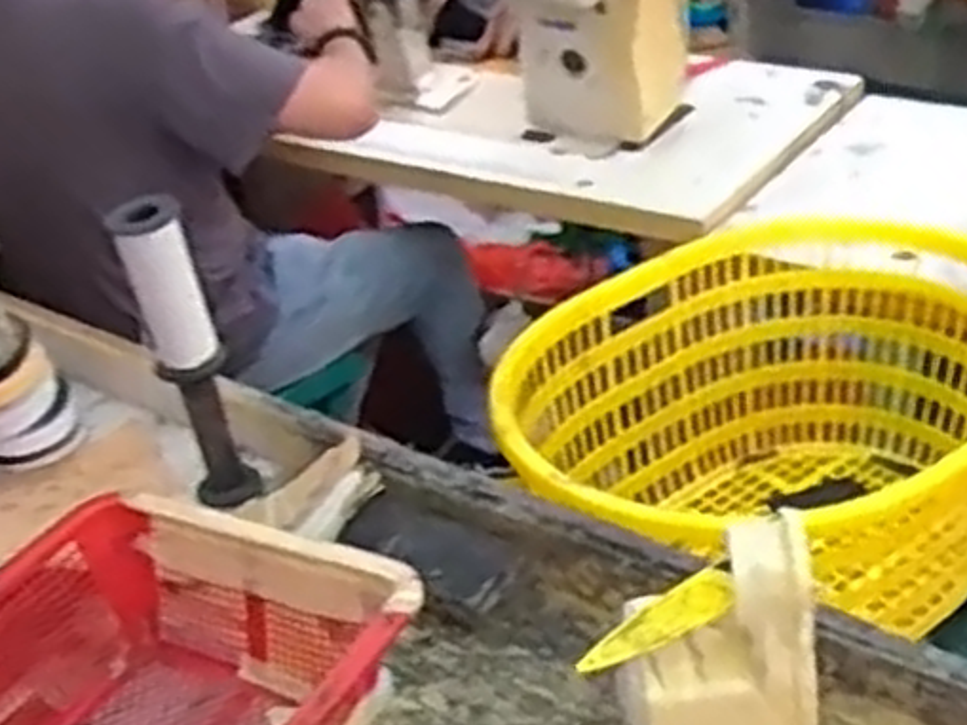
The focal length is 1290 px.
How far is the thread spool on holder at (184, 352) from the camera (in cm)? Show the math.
Edges: (136, 198), (240, 505)
Actual size ≈ 29.0 cm
Size in pixels = √((240 − 136)² + (505 − 198)²) = 324 px
Depth = focal length × actual size ÷ size in pixels = 1290 × 29.0 ÷ 324 = 115.5 cm
